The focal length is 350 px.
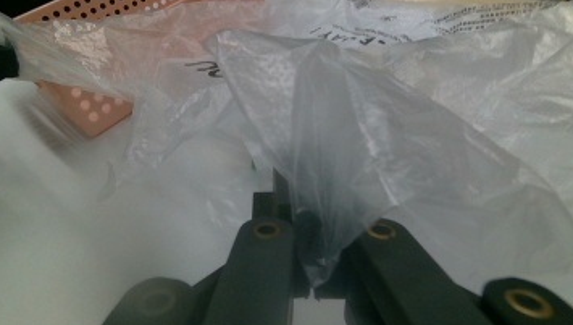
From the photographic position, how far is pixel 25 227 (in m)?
0.28

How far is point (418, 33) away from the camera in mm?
353

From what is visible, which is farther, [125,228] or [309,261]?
[125,228]

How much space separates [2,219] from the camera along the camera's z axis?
0.30m

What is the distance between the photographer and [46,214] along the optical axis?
0.29 meters

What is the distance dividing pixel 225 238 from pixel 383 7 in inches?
12.21

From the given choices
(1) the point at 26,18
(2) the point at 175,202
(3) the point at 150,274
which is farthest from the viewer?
(1) the point at 26,18

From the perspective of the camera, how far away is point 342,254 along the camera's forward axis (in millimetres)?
78

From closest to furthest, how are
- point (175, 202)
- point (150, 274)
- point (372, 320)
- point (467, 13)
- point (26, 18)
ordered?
point (372, 320) → point (150, 274) → point (175, 202) → point (467, 13) → point (26, 18)

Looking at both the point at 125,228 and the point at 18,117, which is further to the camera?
the point at 18,117

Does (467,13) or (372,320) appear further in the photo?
(467,13)

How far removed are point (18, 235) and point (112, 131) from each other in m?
0.12

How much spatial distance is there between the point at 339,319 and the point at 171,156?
0.20 m

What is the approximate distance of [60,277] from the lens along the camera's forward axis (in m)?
0.25

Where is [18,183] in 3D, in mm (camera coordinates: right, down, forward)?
(-259, 20, 326)

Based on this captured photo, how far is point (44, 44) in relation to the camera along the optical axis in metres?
0.24

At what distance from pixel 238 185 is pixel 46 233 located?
0.16 metres

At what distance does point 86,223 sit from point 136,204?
42 millimetres

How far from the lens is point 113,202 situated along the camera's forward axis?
0.29m

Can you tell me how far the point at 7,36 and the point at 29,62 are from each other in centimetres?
2.0

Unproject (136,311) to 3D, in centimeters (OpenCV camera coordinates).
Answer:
(-2.3, 2.3, 5.3)

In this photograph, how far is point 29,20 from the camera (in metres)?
0.41

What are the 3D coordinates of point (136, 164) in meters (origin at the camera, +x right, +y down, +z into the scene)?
(-0.131, 0.001, 0.301)
